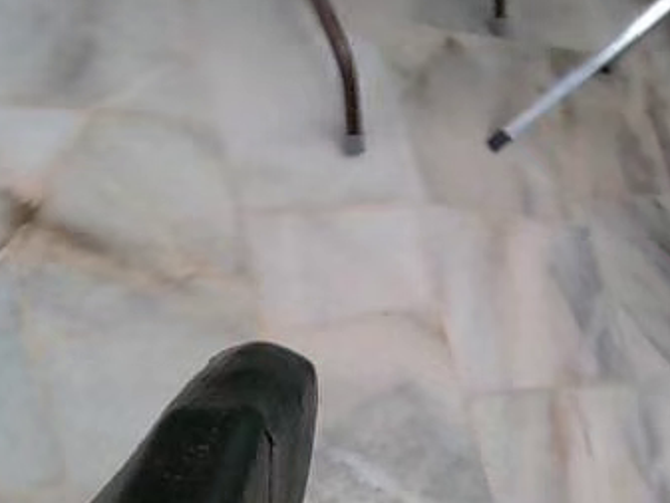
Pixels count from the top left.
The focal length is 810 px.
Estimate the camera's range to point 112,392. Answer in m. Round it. 0.76 metres
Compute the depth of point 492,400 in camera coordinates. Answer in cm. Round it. 98 centimetres
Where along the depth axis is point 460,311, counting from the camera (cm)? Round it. 101 centimetres
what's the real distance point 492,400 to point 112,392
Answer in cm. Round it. 46 centimetres
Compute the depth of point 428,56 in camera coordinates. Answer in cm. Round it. 120 centimetres
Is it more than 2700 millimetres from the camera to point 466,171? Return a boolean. False
